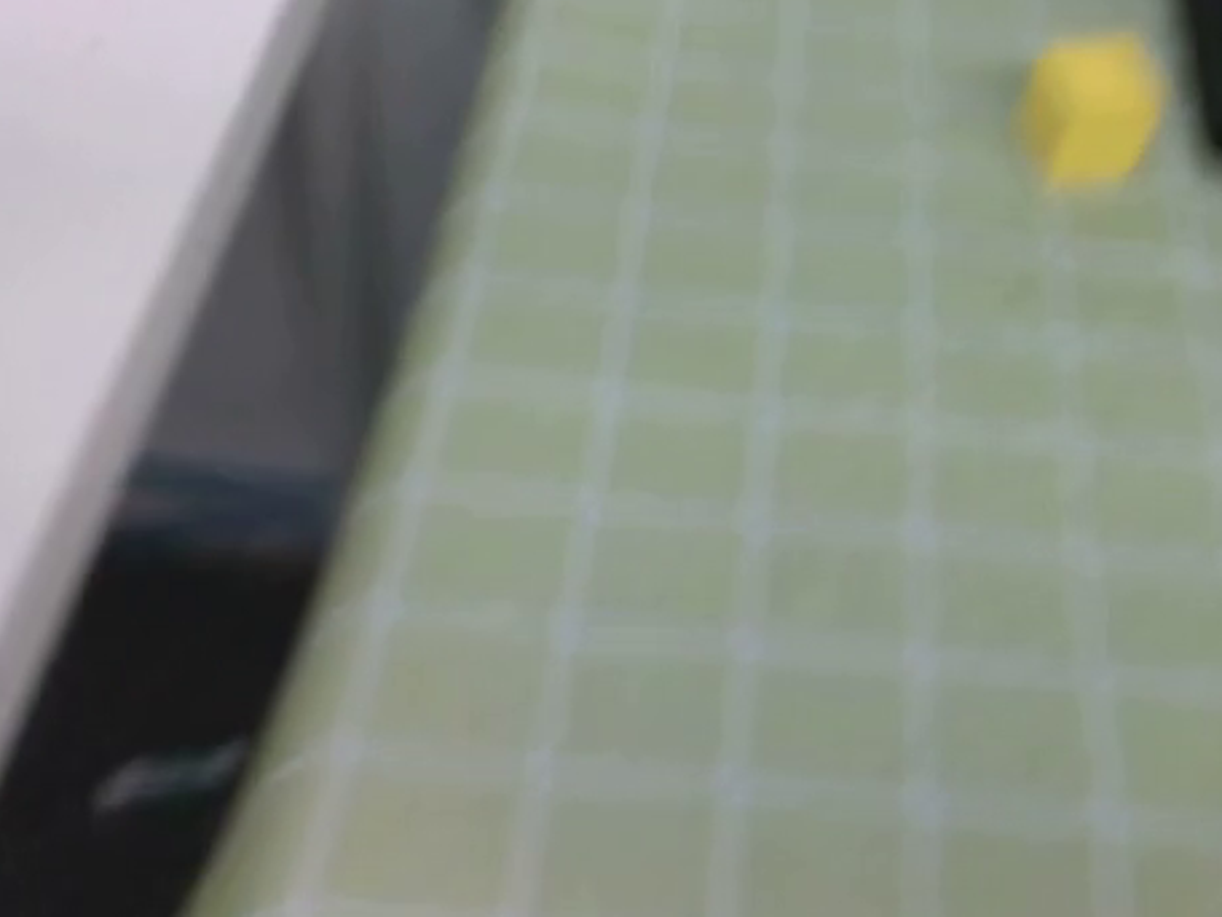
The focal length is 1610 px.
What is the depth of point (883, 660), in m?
0.449
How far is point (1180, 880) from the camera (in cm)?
41.3
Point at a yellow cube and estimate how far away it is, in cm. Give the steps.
Location: (1094, 92)
Endpoints: (1018, 118), (1162, 103)
Size in the image = √((1162 − 1018)² + (118 − 103)²) = 145 px
True size ≈ 5.5 cm
Depth = focal length × true size / size in the image = 1610 × 5.5 / 145 = 61.1 cm
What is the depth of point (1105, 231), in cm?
58.8
